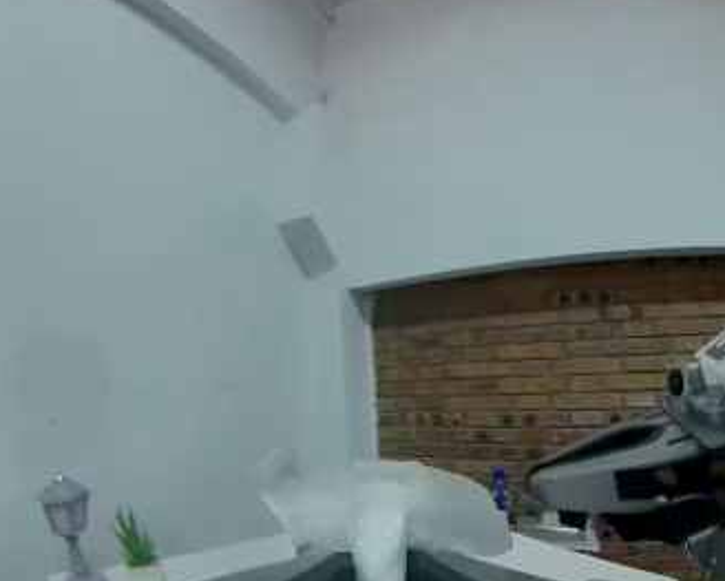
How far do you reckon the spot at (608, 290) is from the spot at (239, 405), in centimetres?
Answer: 139.2 cm
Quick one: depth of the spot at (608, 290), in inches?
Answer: 44.0 in
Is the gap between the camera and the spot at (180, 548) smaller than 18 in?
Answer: no
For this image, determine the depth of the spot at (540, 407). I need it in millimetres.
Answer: 1126 mm
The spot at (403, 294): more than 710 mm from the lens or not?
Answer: yes
